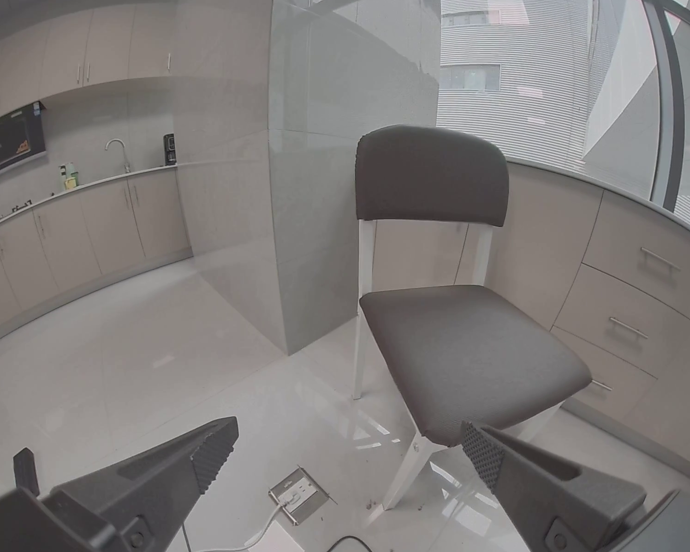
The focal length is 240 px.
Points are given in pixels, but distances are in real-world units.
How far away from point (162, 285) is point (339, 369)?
1474mm

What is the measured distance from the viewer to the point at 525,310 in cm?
67.6

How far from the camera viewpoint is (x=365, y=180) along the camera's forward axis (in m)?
0.447

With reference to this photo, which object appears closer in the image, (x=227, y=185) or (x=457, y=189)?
(x=457, y=189)

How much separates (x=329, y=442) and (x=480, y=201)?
0.765m

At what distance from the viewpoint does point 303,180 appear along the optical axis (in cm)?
72.0

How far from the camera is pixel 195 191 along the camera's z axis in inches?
45.87

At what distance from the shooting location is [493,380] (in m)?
0.291

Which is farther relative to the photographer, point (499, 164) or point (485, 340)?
point (499, 164)

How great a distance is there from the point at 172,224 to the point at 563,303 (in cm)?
245.6

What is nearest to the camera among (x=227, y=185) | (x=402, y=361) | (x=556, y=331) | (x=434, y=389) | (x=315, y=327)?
(x=434, y=389)

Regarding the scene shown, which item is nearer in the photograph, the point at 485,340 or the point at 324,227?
the point at 485,340

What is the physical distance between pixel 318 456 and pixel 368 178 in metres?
0.713

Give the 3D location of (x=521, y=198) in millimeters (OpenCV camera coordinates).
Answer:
(527, -245, 607)

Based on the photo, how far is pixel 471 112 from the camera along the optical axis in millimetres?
994

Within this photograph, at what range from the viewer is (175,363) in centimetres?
83.2

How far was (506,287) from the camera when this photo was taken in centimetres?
71.1

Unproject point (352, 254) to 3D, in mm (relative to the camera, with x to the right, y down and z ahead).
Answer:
(32, -94, 1026)

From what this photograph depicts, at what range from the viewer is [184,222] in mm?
1787

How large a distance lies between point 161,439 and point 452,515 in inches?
35.06

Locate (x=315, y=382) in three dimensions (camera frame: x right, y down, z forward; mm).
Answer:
(-108, 387, 814)

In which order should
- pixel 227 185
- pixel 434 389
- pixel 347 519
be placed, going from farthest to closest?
pixel 227 185 > pixel 347 519 > pixel 434 389

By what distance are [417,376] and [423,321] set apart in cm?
13.7
